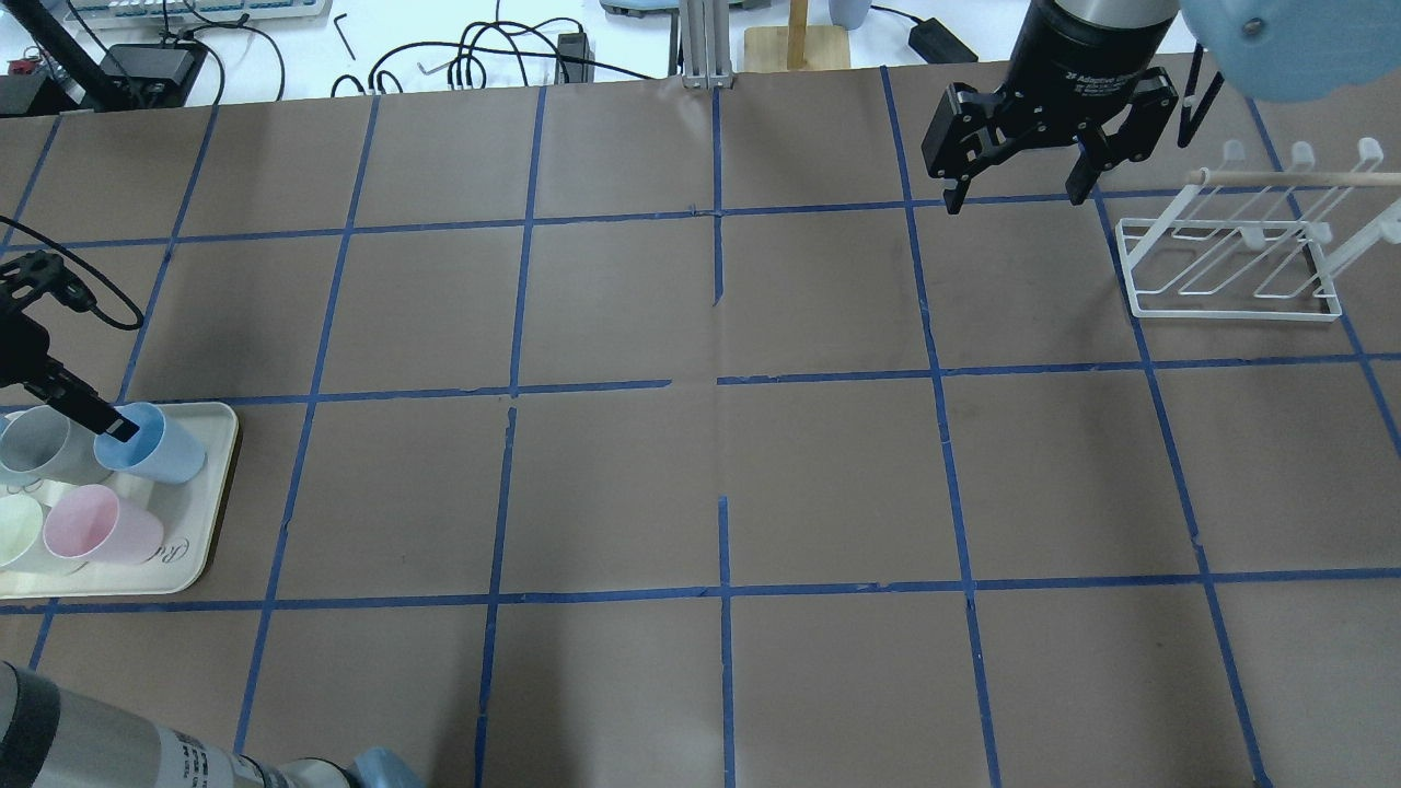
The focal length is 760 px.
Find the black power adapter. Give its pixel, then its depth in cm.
(930, 39), 116.2 cm
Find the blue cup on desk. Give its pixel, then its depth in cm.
(847, 14), 117.9 cm
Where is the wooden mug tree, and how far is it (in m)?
(796, 45), 1.144 m
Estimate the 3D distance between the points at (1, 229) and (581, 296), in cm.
83.0
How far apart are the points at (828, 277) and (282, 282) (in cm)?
69.4
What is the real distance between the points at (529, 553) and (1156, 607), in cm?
63.8
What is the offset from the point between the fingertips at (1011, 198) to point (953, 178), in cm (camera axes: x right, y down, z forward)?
-5.4, -0.5, -3.3
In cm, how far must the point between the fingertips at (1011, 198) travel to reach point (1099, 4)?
18.9
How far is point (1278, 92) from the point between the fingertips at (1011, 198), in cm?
28.8
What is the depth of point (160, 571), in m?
0.826
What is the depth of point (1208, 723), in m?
0.714
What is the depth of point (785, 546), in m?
0.801
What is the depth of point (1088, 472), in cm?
81.8
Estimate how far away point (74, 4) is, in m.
1.290
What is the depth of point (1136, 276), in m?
0.905
